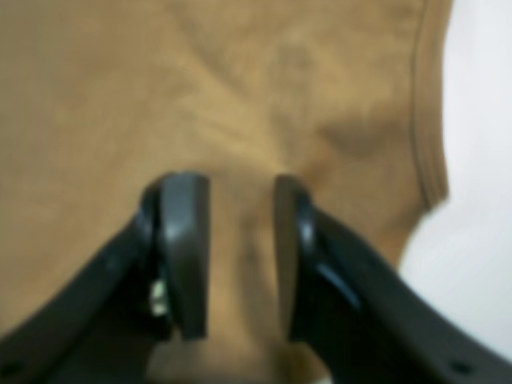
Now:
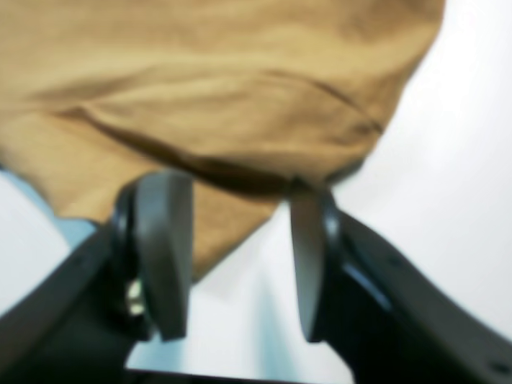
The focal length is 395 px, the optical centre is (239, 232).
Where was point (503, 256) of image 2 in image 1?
out of view
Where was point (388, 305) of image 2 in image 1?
on the gripper
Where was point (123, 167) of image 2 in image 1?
out of view
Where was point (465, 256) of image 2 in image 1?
out of view
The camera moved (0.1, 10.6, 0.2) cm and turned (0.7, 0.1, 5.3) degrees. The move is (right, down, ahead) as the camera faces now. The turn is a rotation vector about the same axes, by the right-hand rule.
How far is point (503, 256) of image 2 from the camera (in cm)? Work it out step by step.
In image 1: out of view, so can't triangulate
Depth by eye ≈ 15.3 cm
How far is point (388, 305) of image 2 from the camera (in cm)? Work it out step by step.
In image 1: it moves with the camera, so can't triangulate
Depth by eye ≈ 6.8 cm
